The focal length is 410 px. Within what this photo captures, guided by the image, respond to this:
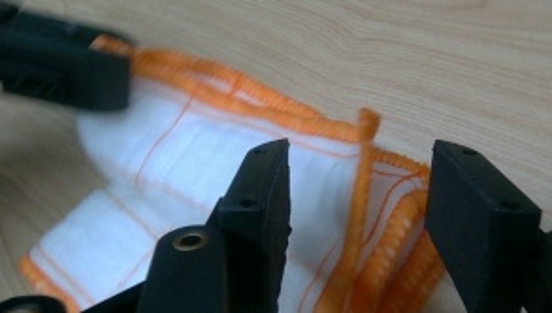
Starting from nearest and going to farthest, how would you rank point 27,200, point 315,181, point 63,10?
point 315,181 → point 27,200 → point 63,10

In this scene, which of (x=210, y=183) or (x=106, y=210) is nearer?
(x=210, y=183)

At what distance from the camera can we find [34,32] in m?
0.15

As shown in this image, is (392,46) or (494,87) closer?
(494,87)

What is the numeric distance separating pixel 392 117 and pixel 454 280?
0.338ft

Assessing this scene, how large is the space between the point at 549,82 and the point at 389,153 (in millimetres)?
77

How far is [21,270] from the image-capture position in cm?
19.9

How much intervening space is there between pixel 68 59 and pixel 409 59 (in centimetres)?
14.3

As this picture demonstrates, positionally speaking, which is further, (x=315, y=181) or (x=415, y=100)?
(x=415, y=100)

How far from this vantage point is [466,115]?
0.16 m

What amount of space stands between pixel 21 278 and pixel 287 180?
157mm

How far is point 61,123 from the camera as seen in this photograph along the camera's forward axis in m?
0.26

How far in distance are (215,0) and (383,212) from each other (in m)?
0.21

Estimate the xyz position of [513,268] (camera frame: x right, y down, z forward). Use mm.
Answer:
(43, 20, 69)

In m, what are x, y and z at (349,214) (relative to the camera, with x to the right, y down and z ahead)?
(0.024, 0.019, 0.134)

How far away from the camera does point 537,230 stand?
67mm

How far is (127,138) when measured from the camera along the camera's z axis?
177mm

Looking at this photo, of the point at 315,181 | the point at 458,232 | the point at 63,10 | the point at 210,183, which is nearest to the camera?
the point at 458,232

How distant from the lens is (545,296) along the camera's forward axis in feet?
0.20

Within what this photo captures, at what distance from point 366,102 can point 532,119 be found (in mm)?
69

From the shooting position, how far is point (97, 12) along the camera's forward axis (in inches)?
12.79

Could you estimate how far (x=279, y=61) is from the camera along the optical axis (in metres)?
0.22

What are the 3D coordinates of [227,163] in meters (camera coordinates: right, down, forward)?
(-0.018, 0.002, 0.159)
